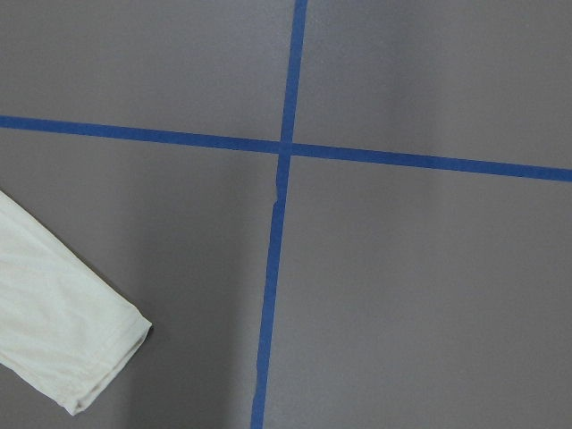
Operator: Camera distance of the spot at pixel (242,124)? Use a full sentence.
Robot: From the viewpoint of this photo, the spot at pixel (242,124) is 341 millimeters away.
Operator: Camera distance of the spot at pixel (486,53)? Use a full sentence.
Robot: The spot at pixel (486,53) is at a depth of 338 millimeters.
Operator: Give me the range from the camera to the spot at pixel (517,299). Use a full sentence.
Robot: The spot at pixel (517,299) appears at a camera distance of 335 millimeters.
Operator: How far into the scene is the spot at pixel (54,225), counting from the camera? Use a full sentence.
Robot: The camera is separated from the spot at pixel (54,225) by 344 millimeters.
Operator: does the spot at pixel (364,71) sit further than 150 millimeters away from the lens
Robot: yes
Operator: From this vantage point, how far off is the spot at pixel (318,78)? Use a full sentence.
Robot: Seen from the camera, the spot at pixel (318,78) lies at a depth of 340 millimeters.
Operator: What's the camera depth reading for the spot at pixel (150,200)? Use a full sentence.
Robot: The distance from the camera to the spot at pixel (150,200) is 342 millimeters.
